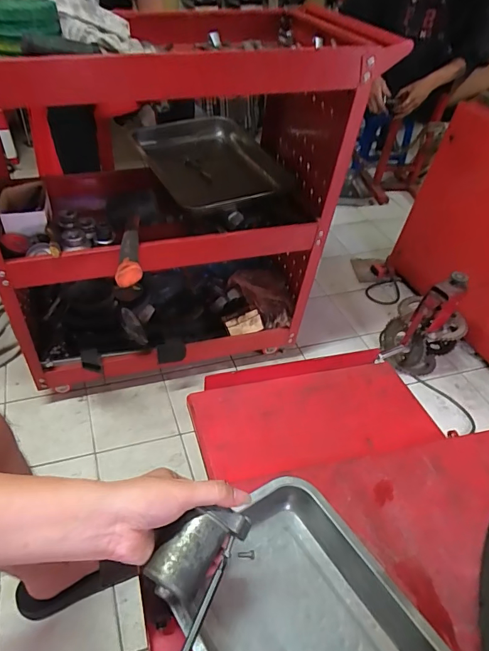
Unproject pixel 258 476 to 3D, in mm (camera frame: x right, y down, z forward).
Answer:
(18, 207, 546)

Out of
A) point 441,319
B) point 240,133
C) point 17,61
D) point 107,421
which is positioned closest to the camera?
point 17,61

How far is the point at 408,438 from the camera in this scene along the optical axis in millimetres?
625

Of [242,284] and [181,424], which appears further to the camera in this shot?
[242,284]

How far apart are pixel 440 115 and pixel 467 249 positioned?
85.7 centimetres

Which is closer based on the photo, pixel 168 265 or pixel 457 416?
pixel 168 265

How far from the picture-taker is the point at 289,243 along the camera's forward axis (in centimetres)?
91.3

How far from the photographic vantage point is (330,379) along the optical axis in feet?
2.327

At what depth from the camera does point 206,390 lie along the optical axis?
2.170 feet

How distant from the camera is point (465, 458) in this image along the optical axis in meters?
0.606

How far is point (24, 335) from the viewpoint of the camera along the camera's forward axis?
0.833 meters

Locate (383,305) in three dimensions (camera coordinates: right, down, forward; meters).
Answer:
(0.430, -0.050, 1.374)

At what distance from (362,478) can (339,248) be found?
114.6cm

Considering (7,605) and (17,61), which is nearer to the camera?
(17,61)

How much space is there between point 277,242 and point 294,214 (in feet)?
0.247

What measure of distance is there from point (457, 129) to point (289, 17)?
22.75 inches

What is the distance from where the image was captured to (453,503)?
0.550 metres

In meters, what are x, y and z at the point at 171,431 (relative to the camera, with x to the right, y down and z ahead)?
(-0.172, 0.254, 0.935)

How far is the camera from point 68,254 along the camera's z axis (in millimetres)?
736

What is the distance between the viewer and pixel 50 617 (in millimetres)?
635

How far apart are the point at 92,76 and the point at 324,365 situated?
546 millimetres

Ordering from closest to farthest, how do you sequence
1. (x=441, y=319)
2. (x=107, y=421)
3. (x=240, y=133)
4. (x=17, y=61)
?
(x=17, y=61)
(x=107, y=421)
(x=441, y=319)
(x=240, y=133)

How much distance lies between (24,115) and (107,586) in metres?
2.112
